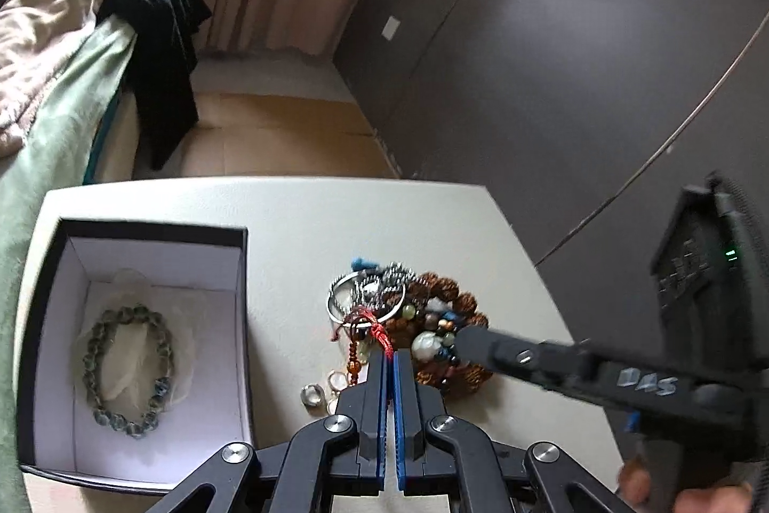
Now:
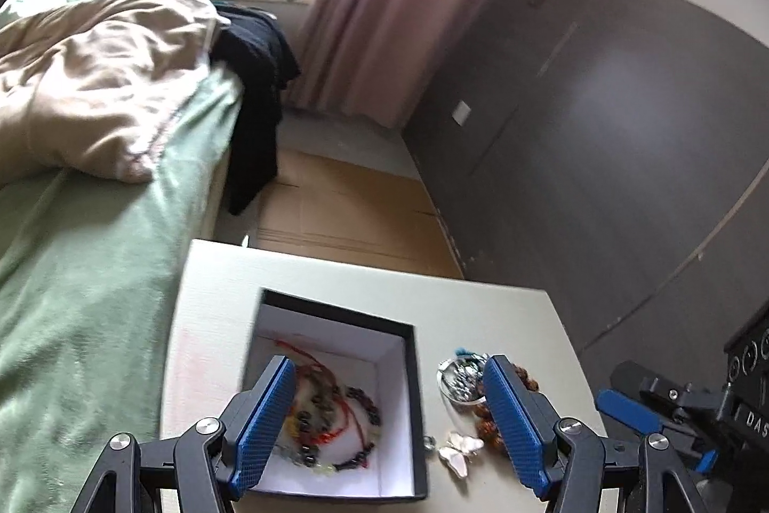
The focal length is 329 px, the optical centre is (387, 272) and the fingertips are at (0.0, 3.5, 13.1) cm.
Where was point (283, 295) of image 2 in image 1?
[85, 221]
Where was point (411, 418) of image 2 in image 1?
[245, 359]
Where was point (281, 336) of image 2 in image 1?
[109, 275]
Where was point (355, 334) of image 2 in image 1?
[184, 255]
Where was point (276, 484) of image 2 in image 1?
[109, 468]
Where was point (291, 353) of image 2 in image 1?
[119, 296]
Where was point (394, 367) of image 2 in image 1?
[233, 292]
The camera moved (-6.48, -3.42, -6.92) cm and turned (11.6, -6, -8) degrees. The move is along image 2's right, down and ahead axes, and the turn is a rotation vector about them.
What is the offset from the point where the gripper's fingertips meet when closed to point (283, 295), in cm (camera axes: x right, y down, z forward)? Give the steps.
Same point in image 1: (85, 221)
Lens distortion: too large to triangulate
Estimated depth: about 19.0 cm
Right of the camera: about -6.2 cm
Down from the camera: about 1.3 cm
From the fingertips = (right, down, depth) - fingertips = (-6.2, 1.3, 19.0) - (0.0, 3.5, 13.1) = (-6.2, -2.2, 5.9) cm
Would the fingertips close on that exact spot? no
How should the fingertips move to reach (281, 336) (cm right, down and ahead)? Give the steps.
Same point in image 1: (109, 275)
Lens distortion: too large to triangulate
Estimated depth: about 21.6 cm
Right of the camera: about -7.3 cm
Down from the camera: about 4.4 cm
From the fingertips = (right, down, depth) - fingertips = (-7.3, 4.4, 21.6) - (0.0, 3.5, 13.1) = (-7.3, 0.9, 8.5) cm
Would the fingertips close on that exact spot? no
